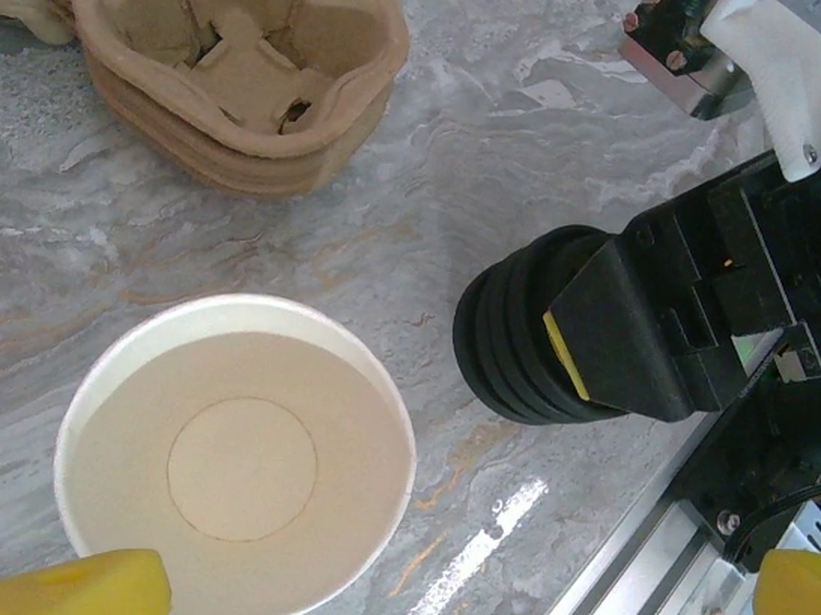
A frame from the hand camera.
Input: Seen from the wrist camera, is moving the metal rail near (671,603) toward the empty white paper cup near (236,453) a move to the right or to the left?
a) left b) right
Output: a) left
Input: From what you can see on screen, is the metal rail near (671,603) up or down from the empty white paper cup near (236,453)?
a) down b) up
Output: a) down
